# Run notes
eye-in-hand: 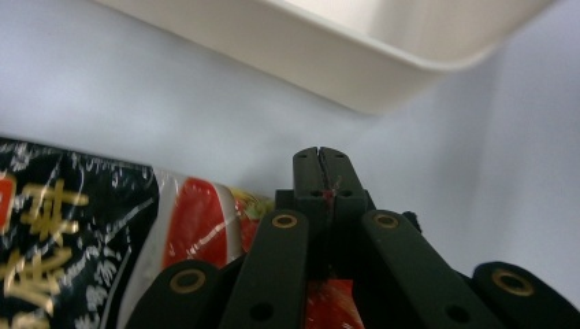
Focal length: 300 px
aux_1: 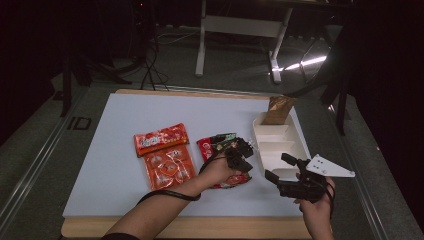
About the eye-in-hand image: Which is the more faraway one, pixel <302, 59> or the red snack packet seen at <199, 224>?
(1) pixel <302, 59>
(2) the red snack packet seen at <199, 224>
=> 1
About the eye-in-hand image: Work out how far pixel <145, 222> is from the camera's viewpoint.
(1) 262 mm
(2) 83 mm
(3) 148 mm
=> 2
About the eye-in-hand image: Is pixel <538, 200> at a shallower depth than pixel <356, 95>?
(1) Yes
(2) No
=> 2
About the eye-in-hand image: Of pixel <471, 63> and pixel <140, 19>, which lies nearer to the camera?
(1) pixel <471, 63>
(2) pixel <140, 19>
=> 1
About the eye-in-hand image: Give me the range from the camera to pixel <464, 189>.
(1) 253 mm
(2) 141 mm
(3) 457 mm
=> 2
